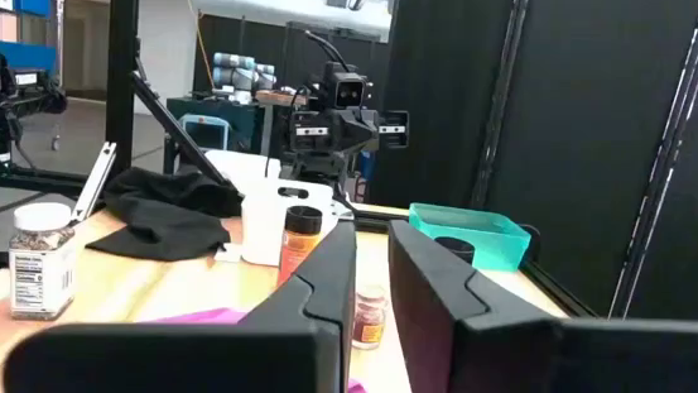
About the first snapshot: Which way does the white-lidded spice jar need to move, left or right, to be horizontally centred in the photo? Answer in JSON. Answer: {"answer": "right"}
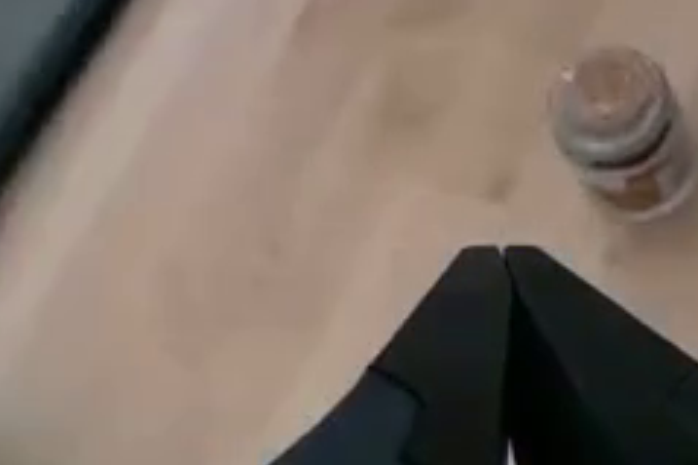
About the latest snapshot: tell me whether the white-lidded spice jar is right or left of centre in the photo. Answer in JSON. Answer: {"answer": "right"}
